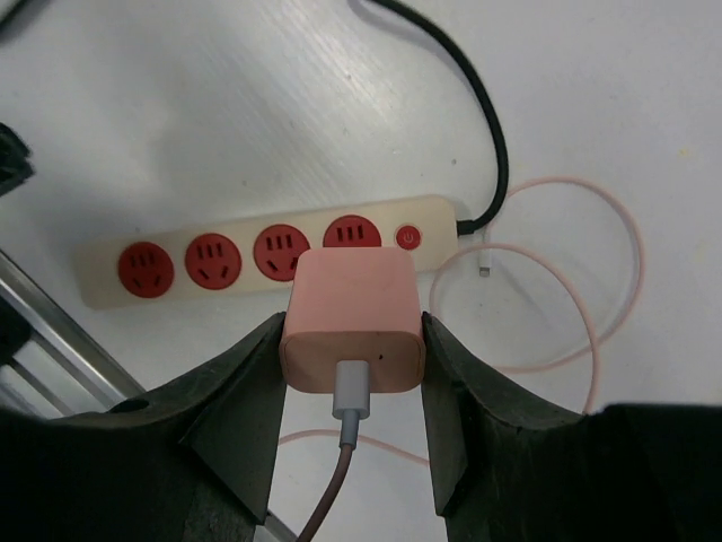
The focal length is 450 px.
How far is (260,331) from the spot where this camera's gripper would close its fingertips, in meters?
0.038

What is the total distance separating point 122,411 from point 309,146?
0.247 m

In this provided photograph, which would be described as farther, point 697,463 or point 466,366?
point 466,366

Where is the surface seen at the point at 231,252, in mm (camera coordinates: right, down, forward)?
(-87, -10, 279)

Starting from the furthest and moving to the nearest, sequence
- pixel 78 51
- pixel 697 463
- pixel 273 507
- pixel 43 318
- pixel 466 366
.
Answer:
pixel 273 507, pixel 43 318, pixel 78 51, pixel 466 366, pixel 697 463

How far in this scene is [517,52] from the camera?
28.0 centimetres

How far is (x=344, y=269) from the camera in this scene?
0.471ft

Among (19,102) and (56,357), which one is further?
(56,357)

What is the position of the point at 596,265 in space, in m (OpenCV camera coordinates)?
(0.158, -0.002, 0.308)

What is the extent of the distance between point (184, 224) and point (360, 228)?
127 millimetres

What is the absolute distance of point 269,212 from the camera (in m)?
0.303

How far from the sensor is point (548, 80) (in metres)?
0.284

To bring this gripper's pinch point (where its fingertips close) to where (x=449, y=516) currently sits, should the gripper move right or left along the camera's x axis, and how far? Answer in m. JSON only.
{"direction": "right", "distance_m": 0.022}

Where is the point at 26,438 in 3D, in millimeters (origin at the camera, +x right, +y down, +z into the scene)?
(-31, 15, 39)

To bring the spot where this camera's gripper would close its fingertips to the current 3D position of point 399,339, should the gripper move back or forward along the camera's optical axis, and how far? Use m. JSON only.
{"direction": "back", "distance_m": 0.028}

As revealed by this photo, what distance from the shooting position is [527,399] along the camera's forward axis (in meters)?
0.079

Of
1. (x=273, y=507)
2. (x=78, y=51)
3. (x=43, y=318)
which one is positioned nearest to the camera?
(x=78, y=51)

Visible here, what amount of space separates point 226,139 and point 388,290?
21.0 centimetres

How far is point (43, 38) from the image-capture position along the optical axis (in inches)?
11.08

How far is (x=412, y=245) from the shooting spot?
0.908 ft

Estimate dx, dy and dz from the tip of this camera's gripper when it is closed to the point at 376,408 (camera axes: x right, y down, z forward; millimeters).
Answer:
(10, 86, 184)

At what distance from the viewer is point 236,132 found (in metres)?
0.292

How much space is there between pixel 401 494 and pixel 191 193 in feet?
0.904

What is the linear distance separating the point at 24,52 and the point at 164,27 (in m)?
0.093

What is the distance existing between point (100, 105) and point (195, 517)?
302 millimetres

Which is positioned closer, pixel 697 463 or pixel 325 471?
pixel 697 463

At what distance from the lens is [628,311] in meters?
0.315
